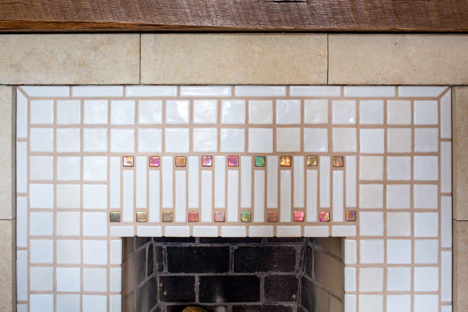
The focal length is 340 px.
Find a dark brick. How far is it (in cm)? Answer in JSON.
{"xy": [198, 259], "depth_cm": 126.7}
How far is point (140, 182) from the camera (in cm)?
99.8
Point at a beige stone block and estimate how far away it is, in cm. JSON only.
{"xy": [234, 59], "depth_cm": 98.8}
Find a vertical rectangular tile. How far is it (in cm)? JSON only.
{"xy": [193, 181], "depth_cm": 99.6}
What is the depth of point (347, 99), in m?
0.994
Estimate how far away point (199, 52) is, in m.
0.989
